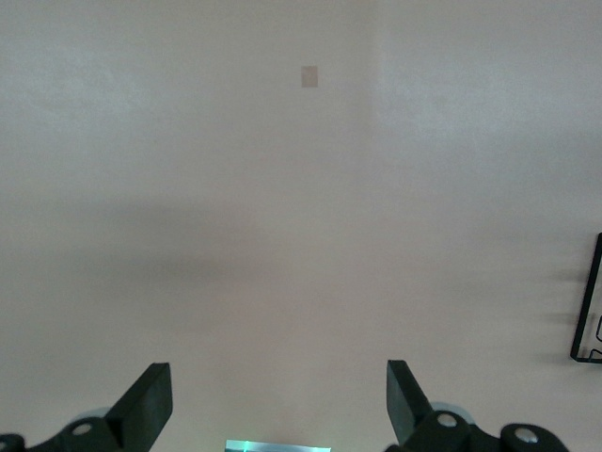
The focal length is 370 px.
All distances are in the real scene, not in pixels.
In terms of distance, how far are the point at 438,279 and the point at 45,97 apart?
2.210 ft

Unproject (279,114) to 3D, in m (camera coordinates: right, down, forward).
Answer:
(-0.036, -0.173, 0.545)

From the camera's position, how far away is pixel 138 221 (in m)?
0.583

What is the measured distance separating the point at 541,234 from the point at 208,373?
1.992ft

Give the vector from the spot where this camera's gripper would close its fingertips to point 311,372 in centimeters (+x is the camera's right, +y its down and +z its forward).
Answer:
(2.4, 18.8, 47.5)

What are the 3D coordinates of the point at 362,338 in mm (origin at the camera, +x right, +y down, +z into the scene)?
(101, 186, 625)

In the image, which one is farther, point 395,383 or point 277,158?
point 277,158

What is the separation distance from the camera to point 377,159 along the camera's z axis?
0.559 meters

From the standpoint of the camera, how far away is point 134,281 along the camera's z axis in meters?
0.604

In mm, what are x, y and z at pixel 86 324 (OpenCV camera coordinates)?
(-375, 162, 622)

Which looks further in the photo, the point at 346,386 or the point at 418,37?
the point at 346,386

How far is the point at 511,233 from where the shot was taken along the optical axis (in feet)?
1.915

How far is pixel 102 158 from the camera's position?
0.561 m

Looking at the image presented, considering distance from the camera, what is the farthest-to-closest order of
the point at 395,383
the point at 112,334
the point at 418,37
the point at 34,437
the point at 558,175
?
1. the point at 34,437
2. the point at 112,334
3. the point at 558,175
4. the point at 418,37
5. the point at 395,383

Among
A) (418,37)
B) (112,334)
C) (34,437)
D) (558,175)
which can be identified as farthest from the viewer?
(34,437)

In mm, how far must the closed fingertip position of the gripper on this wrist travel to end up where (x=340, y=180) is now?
431

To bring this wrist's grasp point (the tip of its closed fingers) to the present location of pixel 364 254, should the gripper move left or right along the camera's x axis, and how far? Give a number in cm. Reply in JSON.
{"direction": "right", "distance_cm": 10.9}

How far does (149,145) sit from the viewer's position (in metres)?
0.556

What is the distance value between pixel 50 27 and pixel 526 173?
0.740m

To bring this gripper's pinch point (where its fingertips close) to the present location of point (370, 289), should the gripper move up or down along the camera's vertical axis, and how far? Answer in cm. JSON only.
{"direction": "down", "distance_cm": 3.6}

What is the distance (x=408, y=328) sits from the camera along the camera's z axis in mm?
620

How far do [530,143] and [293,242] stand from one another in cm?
39.4

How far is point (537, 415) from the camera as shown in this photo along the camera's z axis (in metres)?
0.655

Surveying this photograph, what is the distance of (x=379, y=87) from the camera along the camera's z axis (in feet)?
1.758

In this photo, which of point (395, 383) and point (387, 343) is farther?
point (387, 343)

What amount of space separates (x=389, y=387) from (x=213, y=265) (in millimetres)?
489

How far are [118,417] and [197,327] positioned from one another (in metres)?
0.534
